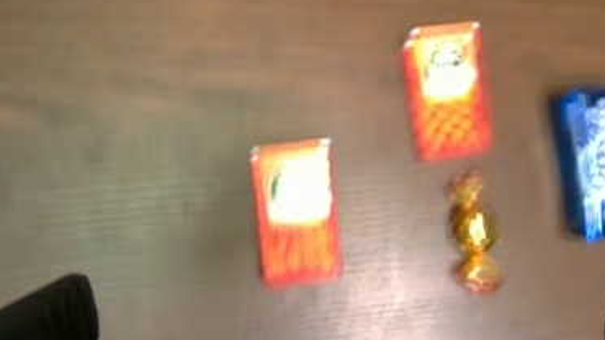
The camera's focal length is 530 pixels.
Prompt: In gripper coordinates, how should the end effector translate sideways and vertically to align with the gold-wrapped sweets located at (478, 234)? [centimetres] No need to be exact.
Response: In the end effector's frame, pointing the fingers straight at the gold-wrapped sweets located at (478, 234) calls for a shift of 6 centimetres to the right and 10 centimetres down.

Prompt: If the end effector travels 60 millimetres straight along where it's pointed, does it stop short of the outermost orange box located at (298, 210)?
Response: Yes

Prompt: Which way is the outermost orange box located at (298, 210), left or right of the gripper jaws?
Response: The answer is left.

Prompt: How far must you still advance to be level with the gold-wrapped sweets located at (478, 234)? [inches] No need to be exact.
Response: Estimated 6 inches.

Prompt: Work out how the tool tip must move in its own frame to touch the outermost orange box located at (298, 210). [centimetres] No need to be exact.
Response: Move the gripper 3 centimetres to the left, 8 centimetres down and 13 centimetres forward.

